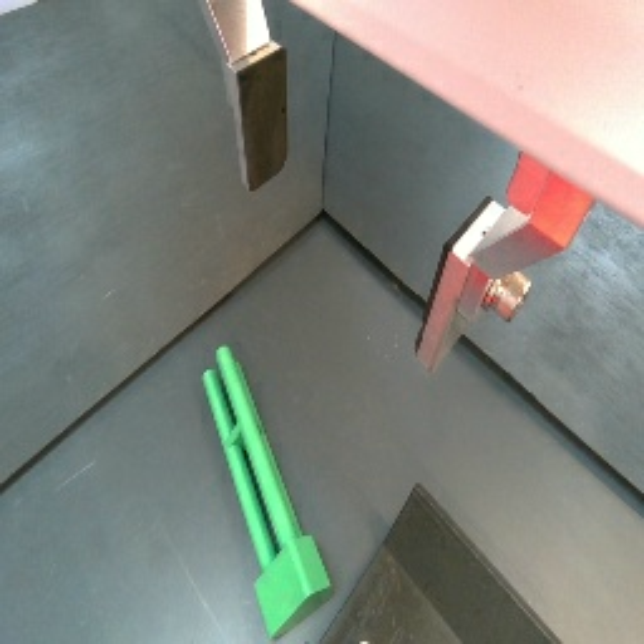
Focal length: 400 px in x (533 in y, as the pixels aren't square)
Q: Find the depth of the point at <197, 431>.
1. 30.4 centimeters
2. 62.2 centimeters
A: 1
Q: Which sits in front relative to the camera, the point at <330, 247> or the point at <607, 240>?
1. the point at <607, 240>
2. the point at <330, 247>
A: 1
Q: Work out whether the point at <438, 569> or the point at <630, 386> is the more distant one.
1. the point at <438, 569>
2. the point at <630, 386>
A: 2
